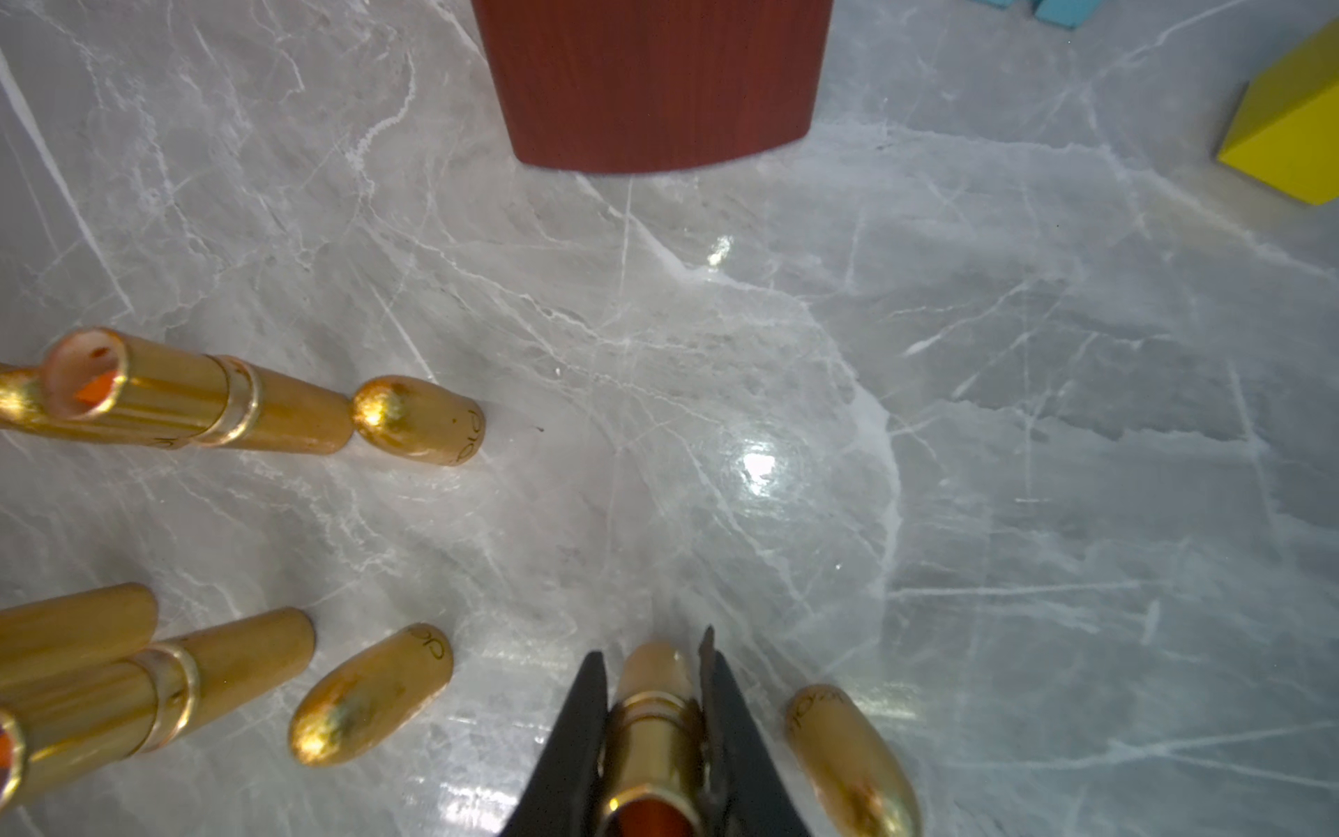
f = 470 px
Quick check: width of the gold cap at <388, 681>?
A) 0.4 cm B) 0.8 cm C) 1.8 cm
C
Depth reading at the gold cap at <388, 681>?
A) 10.5 cm B) 17.1 cm
A
